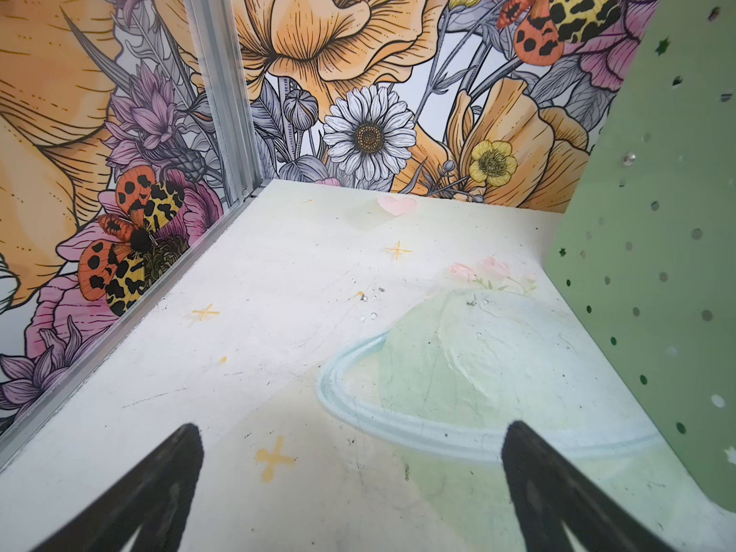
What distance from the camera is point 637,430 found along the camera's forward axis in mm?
211

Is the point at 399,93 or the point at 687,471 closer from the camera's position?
the point at 687,471

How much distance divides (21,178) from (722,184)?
0.44m

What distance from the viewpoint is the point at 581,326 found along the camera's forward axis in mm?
272

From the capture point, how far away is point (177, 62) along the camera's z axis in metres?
0.33

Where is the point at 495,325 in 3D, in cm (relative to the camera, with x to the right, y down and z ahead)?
(10.7, 3.8, 26.9)

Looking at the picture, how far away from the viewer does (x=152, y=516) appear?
0.07m

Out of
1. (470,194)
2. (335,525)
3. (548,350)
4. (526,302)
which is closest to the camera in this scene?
(335,525)

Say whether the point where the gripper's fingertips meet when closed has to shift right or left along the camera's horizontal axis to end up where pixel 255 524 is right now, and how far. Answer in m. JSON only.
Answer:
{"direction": "left", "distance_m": 0.054}

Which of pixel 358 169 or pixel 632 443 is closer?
pixel 632 443

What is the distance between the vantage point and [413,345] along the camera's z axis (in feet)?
0.82

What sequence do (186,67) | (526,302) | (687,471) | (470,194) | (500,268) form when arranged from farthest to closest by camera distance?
(470,194), (186,67), (500,268), (526,302), (687,471)

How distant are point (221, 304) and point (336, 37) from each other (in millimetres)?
319

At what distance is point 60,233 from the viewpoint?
245 mm

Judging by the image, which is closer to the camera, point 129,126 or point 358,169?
point 129,126

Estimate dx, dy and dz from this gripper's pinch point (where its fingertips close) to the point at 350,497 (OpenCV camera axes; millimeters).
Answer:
(-5, 67, 80)

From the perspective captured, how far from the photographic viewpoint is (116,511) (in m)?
0.06

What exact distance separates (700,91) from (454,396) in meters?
0.22

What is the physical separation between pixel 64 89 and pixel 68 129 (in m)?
0.03

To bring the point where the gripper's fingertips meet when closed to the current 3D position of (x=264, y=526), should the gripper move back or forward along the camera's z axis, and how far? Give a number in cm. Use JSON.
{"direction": "forward", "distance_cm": 6.9}

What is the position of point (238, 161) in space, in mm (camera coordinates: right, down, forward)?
(-195, -161, 451)

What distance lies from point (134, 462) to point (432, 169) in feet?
1.38

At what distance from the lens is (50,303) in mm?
248

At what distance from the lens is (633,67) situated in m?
0.21

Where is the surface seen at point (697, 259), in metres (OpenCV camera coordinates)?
(0.186, -0.009, 0.184)

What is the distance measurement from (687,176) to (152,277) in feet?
1.53

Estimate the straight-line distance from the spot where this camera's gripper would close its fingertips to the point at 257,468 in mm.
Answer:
120
